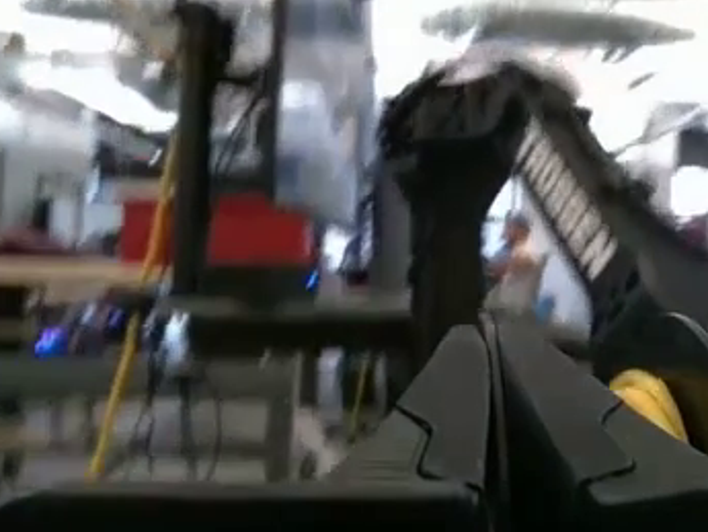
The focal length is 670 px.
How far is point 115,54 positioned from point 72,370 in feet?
11.221

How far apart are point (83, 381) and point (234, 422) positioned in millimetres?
453

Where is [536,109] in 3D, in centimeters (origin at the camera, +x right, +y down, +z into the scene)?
(9.4, -8.0, 33.0)

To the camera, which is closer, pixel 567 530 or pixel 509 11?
pixel 567 530

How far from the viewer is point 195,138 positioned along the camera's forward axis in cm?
89.6

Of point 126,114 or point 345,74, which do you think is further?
point 126,114

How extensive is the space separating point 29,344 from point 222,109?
5.422 feet

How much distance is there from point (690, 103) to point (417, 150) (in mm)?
4658

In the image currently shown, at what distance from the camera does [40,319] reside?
7.518 ft

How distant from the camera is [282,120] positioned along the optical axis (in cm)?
77.7

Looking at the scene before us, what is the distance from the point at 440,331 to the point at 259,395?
5.561ft

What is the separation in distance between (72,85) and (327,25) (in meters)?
4.457

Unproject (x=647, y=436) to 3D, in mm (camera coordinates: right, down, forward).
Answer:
(30, 17, 66)

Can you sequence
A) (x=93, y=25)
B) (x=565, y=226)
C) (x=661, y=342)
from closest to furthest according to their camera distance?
(x=661, y=342) < (x=565, y=226) < (x=93, y=25)

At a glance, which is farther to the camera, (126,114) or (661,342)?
(126,114)

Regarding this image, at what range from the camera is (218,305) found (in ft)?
2.721

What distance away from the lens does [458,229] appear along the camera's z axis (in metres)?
0.417

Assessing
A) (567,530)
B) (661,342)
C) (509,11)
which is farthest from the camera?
(509,11)

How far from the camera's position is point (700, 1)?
3712mm

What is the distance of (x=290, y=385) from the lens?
2067 mm

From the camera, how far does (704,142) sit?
4.405m

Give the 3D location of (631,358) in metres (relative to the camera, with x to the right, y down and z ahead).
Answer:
(0.104, 0.035, 0.243)

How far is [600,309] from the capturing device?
0.874ft
